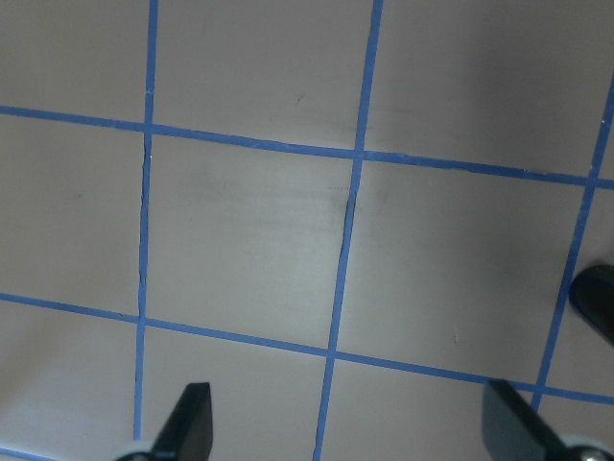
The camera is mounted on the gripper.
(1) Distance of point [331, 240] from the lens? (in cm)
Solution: Approximately 50.6cm.
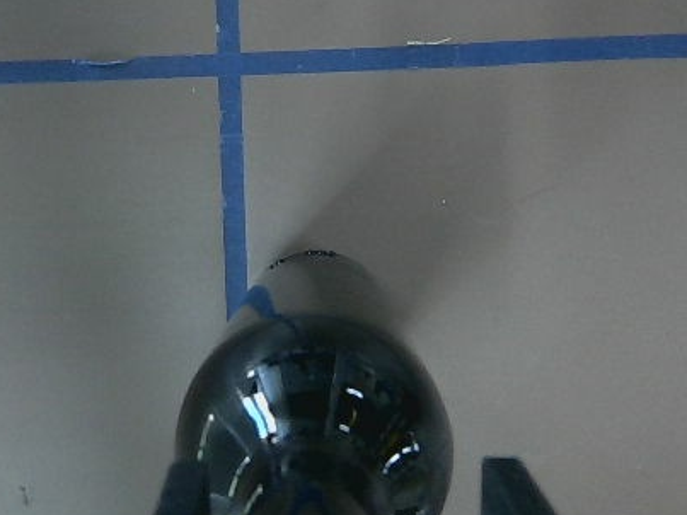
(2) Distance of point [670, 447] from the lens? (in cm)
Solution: Approximately 37.0cm.
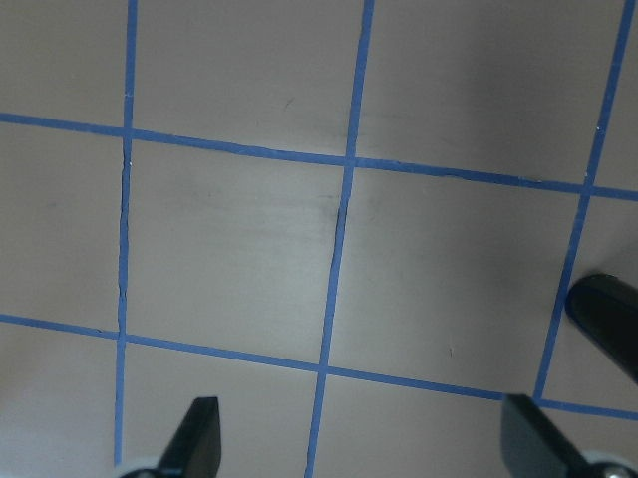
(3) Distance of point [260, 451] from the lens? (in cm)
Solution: Approximately 56.1cm.
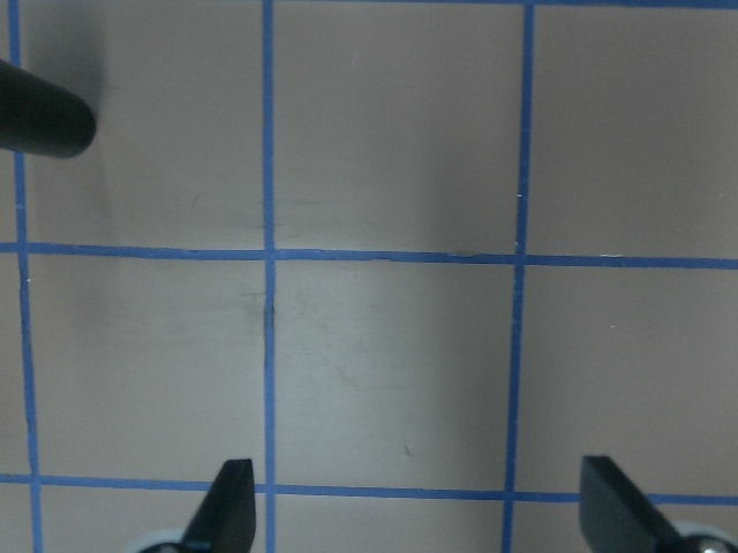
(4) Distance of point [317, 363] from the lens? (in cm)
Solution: Approximately 52.6cm.
